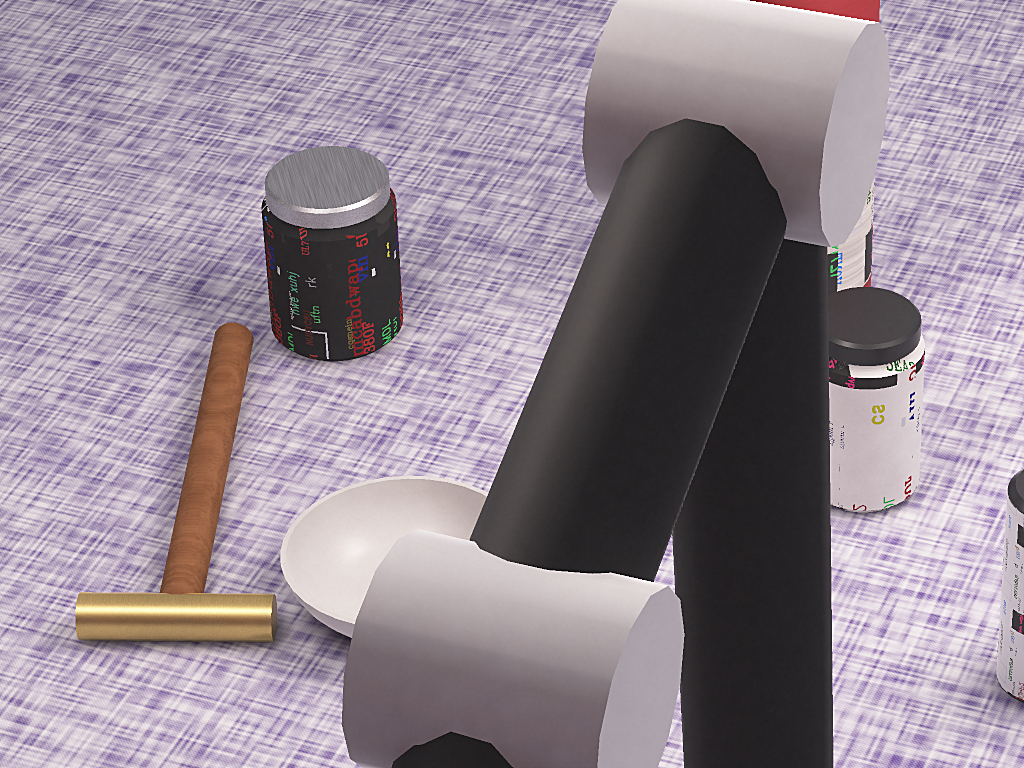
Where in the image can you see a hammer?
(193, 533)

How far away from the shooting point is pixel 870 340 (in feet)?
6.599

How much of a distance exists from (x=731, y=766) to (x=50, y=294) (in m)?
1.000

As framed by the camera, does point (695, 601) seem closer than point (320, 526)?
Yes

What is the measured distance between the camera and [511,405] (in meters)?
2.178

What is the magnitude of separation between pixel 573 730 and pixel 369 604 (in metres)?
0.077

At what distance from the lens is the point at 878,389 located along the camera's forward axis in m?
2.021

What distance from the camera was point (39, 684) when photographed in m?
1.976

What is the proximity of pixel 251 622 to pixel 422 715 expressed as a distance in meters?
0.899

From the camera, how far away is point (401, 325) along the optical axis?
2240 mm

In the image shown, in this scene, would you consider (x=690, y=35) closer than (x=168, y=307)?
Yes

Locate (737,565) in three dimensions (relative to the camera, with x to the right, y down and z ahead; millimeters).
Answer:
(84, 67, 1323)

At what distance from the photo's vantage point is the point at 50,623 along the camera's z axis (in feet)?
6.625

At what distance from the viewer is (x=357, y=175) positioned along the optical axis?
2186mm

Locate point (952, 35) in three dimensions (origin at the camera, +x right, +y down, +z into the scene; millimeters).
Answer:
(313, -247, 2528)

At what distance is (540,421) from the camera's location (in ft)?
3.744

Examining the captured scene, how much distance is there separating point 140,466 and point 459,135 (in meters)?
0.416

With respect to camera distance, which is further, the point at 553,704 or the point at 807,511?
the point at 807,511
